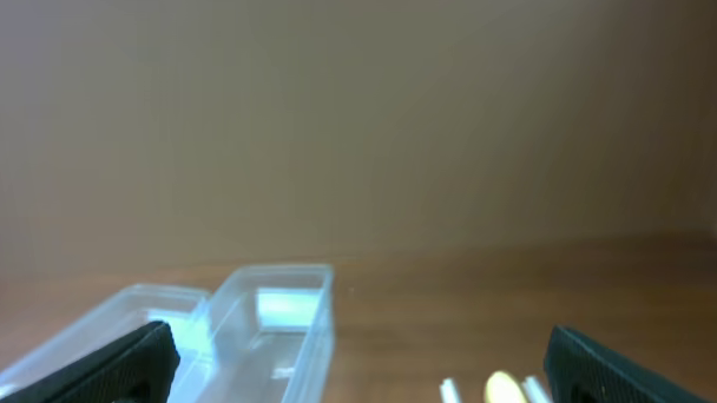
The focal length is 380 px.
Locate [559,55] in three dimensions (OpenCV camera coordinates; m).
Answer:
(0.288, -0.209, 0.542)

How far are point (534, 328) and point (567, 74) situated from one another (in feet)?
1.188

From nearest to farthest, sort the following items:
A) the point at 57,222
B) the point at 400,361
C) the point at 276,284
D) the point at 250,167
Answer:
the point at 400,361, the point at 276,284, the point at 250,167, the point at 57,222

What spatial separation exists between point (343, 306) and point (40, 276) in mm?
612

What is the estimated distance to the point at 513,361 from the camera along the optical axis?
1.390 ft

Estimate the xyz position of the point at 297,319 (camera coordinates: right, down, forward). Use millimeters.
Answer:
(-79, 153, 495)

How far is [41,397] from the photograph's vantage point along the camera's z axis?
0.059 metres

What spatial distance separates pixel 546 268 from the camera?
58.2cm

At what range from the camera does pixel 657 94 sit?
559mm

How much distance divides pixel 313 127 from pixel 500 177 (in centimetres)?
31.1

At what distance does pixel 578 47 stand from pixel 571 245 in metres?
0.312

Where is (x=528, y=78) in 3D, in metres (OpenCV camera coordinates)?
(0.250, -0.181, 0.556)

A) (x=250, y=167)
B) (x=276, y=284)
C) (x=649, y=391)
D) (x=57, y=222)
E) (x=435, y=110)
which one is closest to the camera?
(x=649, y=391)

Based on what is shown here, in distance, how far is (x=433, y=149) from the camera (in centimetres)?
60.3

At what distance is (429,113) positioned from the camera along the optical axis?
1.907ft

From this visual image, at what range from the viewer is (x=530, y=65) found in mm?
549

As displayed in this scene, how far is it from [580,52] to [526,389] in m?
0.457

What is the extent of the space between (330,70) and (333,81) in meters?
0.017

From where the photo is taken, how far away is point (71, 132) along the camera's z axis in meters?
0.613

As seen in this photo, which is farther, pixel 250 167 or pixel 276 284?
pixel 250 167

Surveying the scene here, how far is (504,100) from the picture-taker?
1.872 ft

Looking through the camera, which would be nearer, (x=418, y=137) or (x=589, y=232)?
(x=418, y=137)
